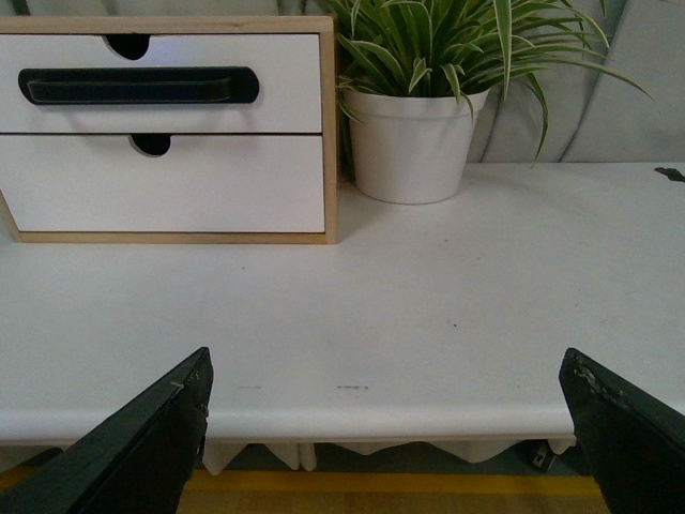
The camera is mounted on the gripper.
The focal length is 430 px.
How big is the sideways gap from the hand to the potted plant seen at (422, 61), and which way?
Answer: right by 67 millimetres
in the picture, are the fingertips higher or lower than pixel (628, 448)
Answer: higher
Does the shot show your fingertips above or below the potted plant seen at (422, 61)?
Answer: below
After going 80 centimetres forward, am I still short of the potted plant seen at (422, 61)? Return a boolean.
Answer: false
